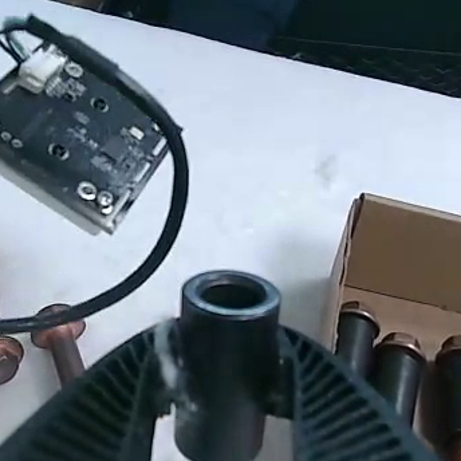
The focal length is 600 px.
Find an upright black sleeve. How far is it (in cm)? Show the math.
Position in the image: (229, 320)
Endpoints: (160, 367), (277, 370)
Size in the image = √((277 − 160)² + (370 − 367)²) = 117 px
Real size ≈ 2.3 cm
Distance from the camera = focal length × real size / size in the image = 600 × 2.3 / 117 = 11.8 cm
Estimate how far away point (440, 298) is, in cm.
25.7
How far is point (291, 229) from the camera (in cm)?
29.0
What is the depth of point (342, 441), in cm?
9.2
